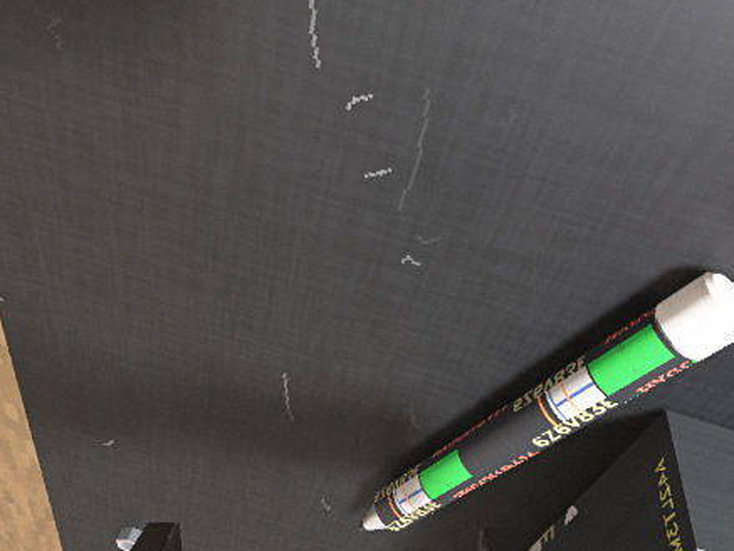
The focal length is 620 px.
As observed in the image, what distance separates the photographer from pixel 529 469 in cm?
16.6

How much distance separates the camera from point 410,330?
14.0cm

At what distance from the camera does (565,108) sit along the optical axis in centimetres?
10.2

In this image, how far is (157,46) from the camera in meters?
0.11

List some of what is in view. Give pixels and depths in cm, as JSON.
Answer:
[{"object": "nut", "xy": [128, 538], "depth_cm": 22.8}, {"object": "marker", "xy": [571, 398], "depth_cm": 12.9}]

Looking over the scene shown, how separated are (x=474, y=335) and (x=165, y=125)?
77 mm

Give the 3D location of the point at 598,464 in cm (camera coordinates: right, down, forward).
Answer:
(6.0, 4.9, 15.9)

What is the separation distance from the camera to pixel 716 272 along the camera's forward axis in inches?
4.58

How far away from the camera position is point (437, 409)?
156 millimetres

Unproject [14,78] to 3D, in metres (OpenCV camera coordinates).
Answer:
(-0.065, -0.036, 0.117)

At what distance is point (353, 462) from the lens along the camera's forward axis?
178 mm

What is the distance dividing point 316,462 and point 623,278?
0.10m

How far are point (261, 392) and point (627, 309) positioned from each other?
0.09m

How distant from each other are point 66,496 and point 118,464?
0.129 ft

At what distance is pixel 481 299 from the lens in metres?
0.13
